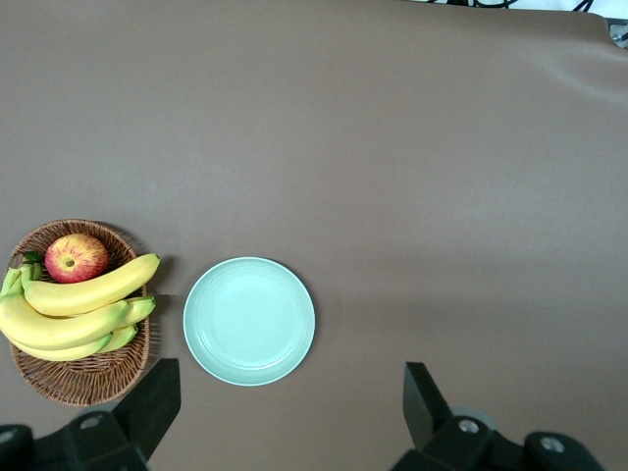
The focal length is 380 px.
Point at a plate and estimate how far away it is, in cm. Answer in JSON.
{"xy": [249, 308], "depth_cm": 59.1}
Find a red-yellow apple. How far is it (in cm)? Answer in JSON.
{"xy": [77, 257], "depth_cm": 51.2}
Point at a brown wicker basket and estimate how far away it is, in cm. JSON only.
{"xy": [99, 378], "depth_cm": 58.3}
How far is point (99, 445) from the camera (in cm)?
9.2
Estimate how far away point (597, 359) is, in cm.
62.2
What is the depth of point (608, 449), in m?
0.63
